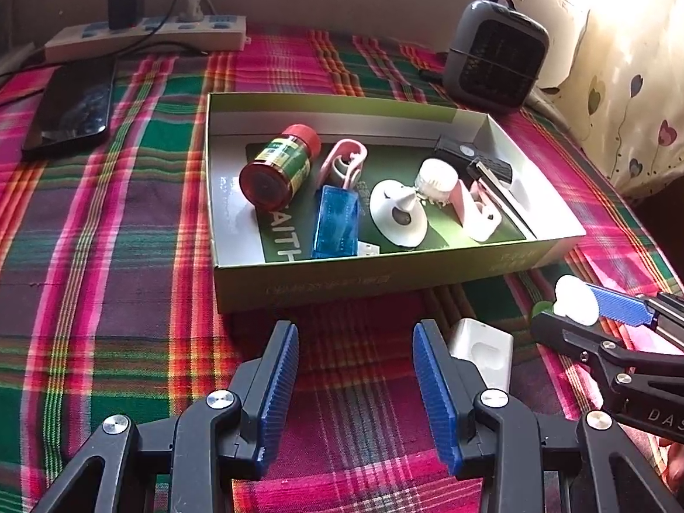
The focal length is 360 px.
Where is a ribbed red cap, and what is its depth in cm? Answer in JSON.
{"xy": [300, 131], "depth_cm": 20.9}
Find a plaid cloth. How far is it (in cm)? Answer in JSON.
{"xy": [50, 300], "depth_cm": 12.9}
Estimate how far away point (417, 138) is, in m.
0.29
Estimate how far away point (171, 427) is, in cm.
7.0
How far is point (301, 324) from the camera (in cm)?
16.2
